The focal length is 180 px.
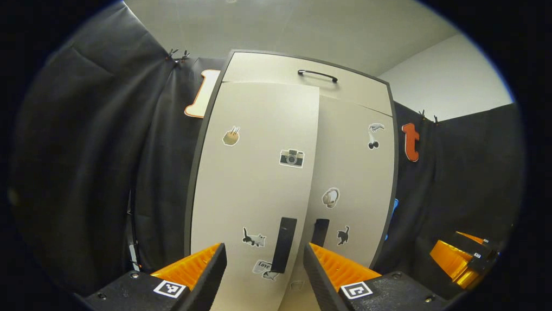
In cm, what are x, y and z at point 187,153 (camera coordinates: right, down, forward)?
(-40.5, -1.8, 72.2)

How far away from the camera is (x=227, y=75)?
408mm

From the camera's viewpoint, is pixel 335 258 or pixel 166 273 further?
pixel 335 258

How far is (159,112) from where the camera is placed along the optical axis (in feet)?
2.316

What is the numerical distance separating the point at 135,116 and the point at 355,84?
88.3cm

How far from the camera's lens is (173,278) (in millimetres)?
64

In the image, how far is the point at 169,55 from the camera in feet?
2.294

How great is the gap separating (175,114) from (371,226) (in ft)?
3.063

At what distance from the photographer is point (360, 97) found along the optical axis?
0.440m

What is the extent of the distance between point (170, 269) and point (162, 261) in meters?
0.911

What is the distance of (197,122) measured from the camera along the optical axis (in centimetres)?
75.0

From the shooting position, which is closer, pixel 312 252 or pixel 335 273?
pixel 335 273

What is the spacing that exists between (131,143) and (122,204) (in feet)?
1.051

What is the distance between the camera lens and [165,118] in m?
0.724

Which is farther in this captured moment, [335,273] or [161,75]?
[161,75]

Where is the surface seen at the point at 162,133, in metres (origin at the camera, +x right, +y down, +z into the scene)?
(-0.547, -0.133, 0.711)

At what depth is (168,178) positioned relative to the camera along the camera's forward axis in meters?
0.687

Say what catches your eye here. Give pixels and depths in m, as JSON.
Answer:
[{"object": "pale grey cabinet", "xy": [300, 74], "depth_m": 0.430}]
